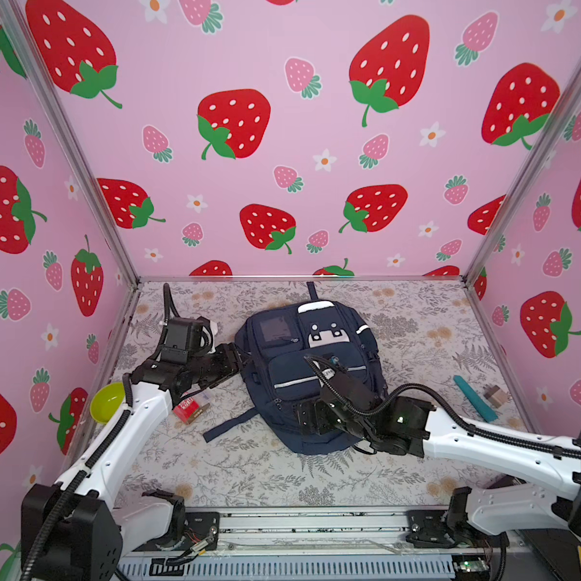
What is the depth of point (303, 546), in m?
0.746
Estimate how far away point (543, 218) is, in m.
0.930
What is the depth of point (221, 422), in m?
0.912
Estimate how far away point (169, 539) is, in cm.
68.9
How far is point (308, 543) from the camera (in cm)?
74.5
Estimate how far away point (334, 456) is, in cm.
85.6
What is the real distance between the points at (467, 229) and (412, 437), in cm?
86.2
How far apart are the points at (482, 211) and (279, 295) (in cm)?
68.4
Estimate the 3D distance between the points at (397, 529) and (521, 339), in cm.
62.1
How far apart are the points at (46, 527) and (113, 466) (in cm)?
8.7
